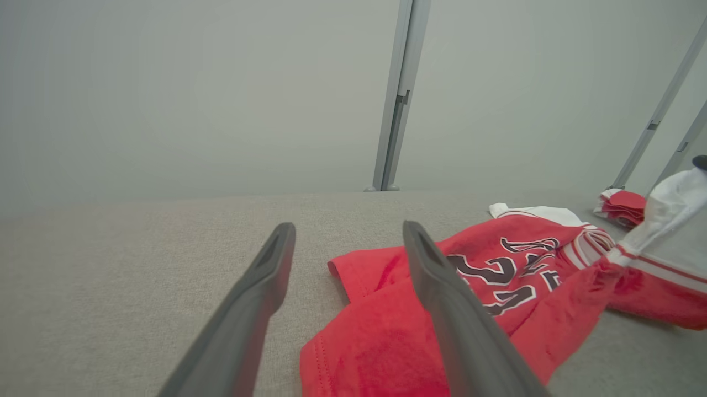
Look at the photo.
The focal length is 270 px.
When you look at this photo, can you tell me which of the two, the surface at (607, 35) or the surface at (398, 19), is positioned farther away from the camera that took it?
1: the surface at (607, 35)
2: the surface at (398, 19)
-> 1
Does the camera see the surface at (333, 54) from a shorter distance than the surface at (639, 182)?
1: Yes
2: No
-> 1
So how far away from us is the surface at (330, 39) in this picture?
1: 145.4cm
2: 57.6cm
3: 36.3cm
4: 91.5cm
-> 2
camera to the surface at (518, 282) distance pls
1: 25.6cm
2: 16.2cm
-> 1
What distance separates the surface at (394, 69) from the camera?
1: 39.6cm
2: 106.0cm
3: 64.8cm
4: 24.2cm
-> 3
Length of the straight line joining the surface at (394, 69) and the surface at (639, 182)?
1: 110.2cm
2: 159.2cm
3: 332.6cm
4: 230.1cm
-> 1
